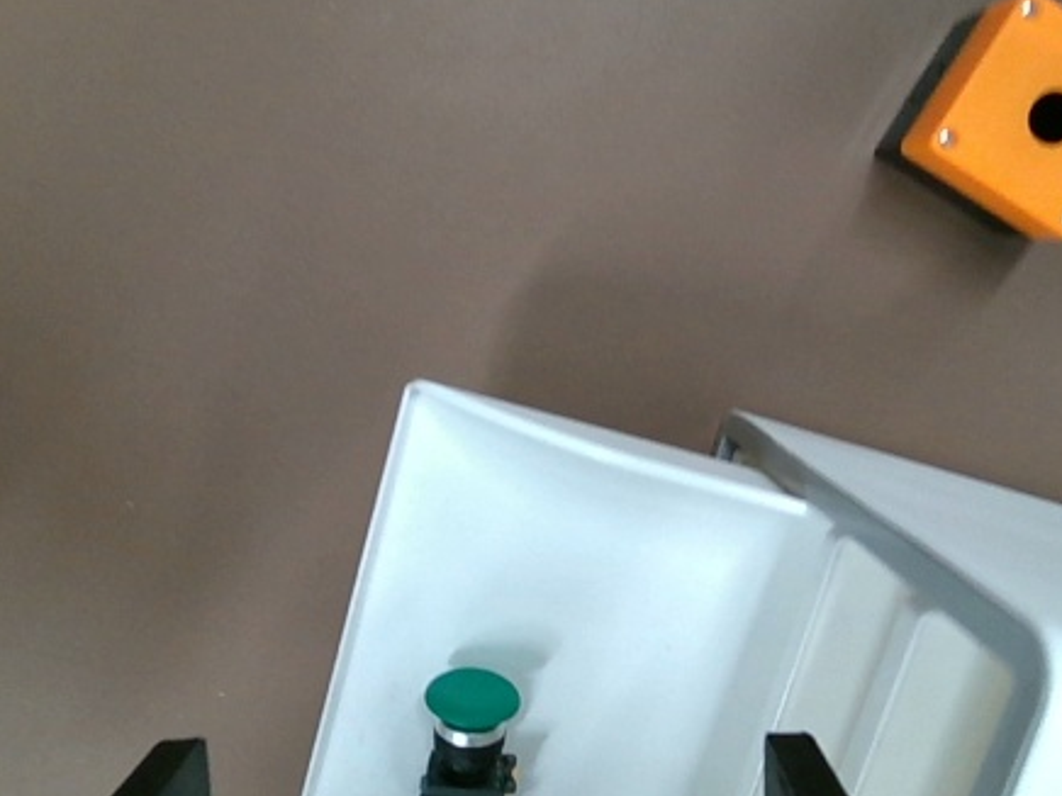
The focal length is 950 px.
would the green-capped button be more than 20 mm across
(a) Yes (b) No
Answer: (a)
Measure how far the green-capped button at (471,699) and the orange box at (1033,113) are from each other.
(a) 150 mm (b) 329 mm
Answer: (b)
How far away from the viewer does the orange box sit?
(a) 382 mm (b) 270 mm
Answer: (a)
